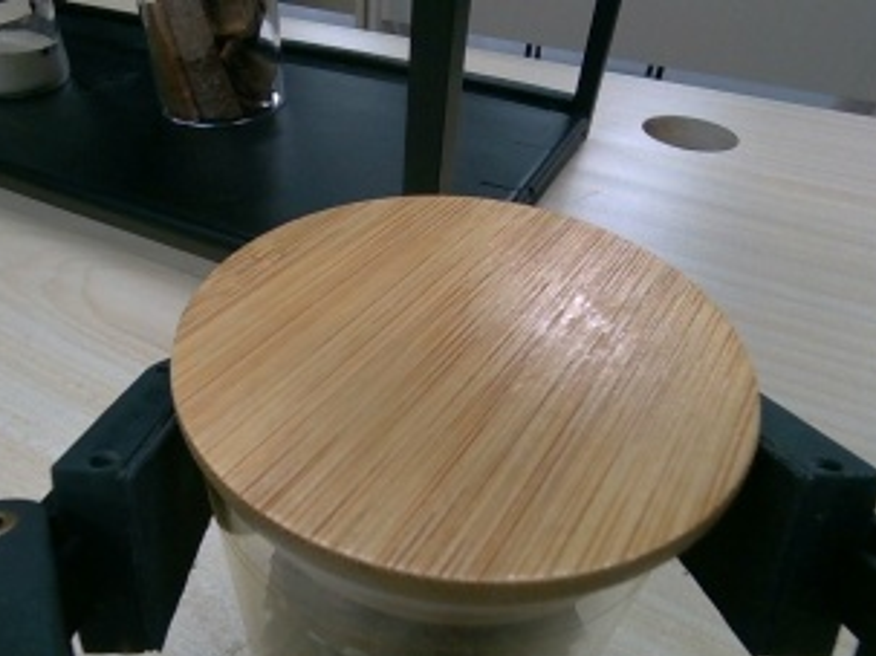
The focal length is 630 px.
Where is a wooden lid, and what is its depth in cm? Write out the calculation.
Pixel: (466, 382)
Edges: (175, 374), (754, 422)
Apparent span = sqrt((754 - 175)^2 + (422 - 374)^2) = 581 px
Real span ≈ 5.4 cm
Depth = focal length * real span / apparent span = 630 * 5.4 / 581 = 5.9 cm
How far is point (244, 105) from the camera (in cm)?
30.3
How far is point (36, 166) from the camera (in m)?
0.273
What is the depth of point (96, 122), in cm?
30.9
